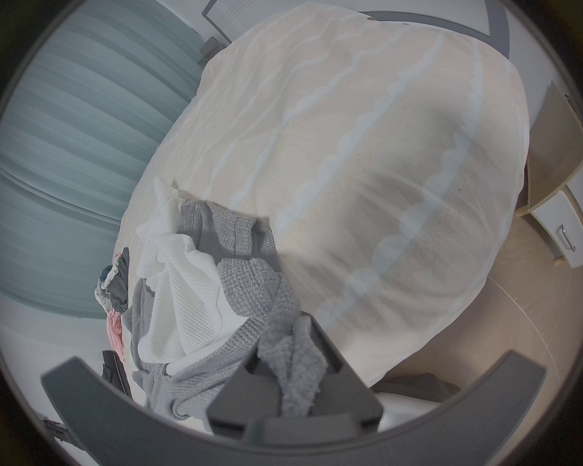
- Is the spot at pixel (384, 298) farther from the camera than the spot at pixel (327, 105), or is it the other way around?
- My answer is the spot at pixel (327, 105).
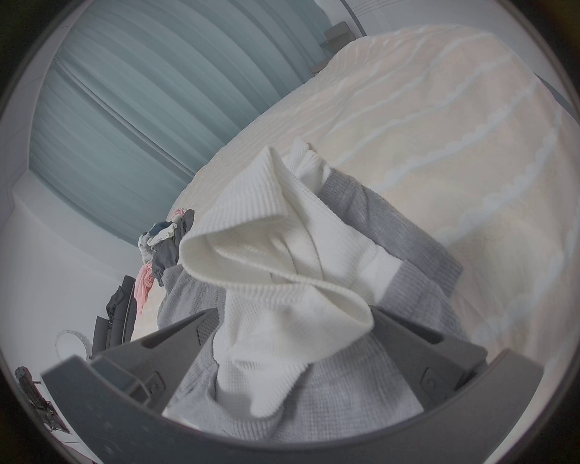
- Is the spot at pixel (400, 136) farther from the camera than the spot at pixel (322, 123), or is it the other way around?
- My answer is the spot at pixel (322, 123).
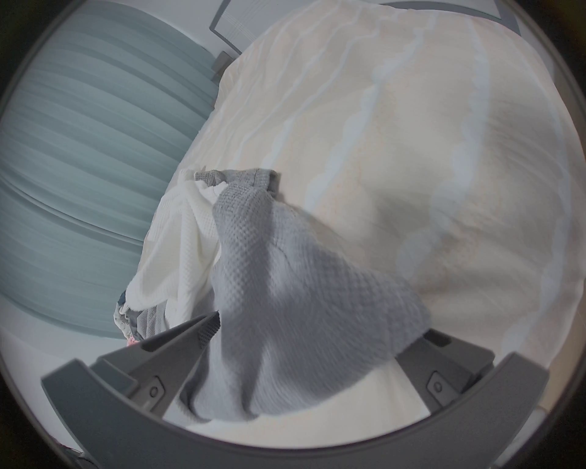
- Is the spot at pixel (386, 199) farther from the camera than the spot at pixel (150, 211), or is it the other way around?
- My answer is the spot at pixel (150, 211).
